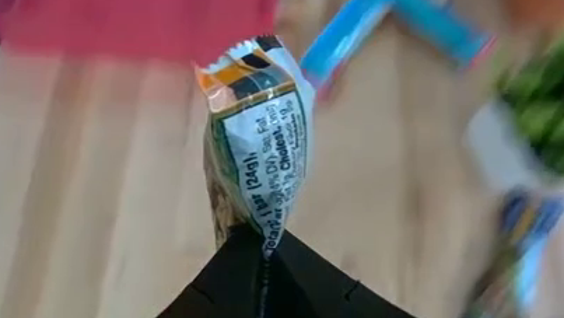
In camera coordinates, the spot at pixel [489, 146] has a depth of 0.37 metres.
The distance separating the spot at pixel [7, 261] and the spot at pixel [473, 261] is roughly 0.36 metres.
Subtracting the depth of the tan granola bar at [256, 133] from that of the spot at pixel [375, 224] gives 0.28 metres.
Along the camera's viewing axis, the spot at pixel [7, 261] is 0.32 metres out.
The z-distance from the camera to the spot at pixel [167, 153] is 0.37 metres.
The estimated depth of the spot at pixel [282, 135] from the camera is 0.09 metres.
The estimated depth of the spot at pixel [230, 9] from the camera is 0.44 metres.
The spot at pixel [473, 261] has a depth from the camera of 0.37 metres.
